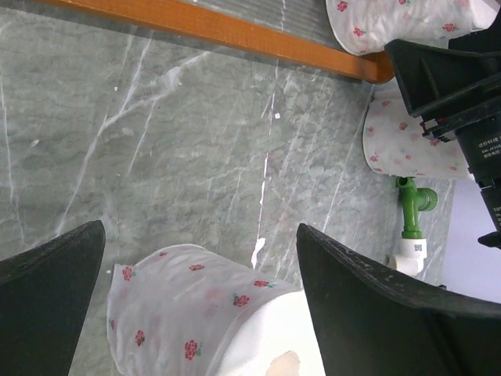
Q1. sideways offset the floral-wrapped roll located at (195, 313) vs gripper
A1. Left by 3 mm.

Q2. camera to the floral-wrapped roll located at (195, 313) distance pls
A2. 185 mm.

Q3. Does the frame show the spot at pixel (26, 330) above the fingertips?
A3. No.

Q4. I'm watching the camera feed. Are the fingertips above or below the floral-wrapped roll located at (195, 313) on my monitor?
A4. Above.

